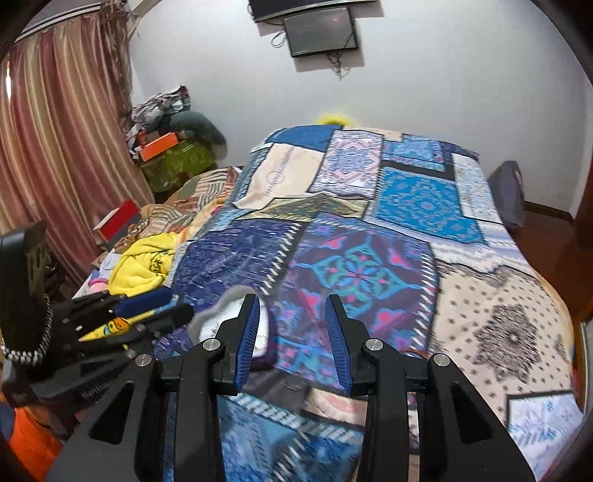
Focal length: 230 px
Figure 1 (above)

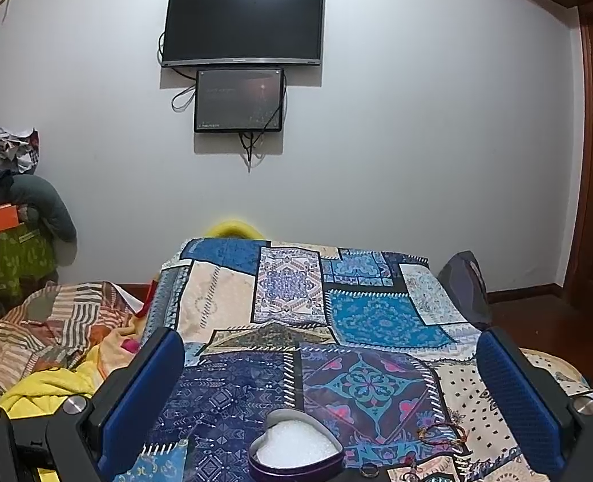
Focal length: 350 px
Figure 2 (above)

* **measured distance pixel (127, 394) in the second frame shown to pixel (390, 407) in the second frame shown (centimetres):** 41
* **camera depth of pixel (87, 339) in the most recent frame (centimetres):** 84
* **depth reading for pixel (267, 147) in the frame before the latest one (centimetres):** 68
